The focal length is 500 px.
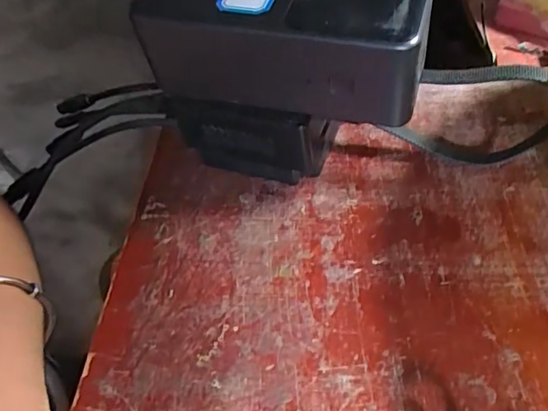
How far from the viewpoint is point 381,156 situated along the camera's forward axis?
0.920 ft

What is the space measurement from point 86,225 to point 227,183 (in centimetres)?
103.1

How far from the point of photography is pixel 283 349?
22.7cm

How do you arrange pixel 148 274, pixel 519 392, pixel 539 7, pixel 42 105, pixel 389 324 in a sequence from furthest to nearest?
1. pixel 42 105
2. pixel 539 7
3. pixel 148 274
4. pixel 389 324
5. pixel 519 392

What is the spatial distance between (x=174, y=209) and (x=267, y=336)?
0.304 feet

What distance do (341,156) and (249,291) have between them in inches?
3.71

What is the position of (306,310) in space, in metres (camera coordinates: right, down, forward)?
(0.016, 0.049, 0.235)

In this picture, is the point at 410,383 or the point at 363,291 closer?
the point at 410,383

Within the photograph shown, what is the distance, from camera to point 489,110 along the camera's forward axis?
28.8cm

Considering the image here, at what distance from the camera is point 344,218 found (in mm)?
260

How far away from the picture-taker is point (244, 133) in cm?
25.6

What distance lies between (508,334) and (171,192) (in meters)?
0.188

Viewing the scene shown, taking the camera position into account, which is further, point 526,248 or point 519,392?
point 526,248

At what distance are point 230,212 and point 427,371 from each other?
12.8cm

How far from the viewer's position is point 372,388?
0.211 meters

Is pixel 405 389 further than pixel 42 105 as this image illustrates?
No

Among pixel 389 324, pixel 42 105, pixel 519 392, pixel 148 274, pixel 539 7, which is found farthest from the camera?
pixel 42 105

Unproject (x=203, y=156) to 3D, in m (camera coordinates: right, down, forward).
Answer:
(-0.040, -0.029, 0.295)

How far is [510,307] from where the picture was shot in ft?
0.724

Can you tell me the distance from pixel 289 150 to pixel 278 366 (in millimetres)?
104

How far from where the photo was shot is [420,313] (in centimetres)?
22.7

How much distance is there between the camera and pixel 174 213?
0.280 metres

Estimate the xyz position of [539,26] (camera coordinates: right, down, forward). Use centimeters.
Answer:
(19.1, -12.9, 33.9)
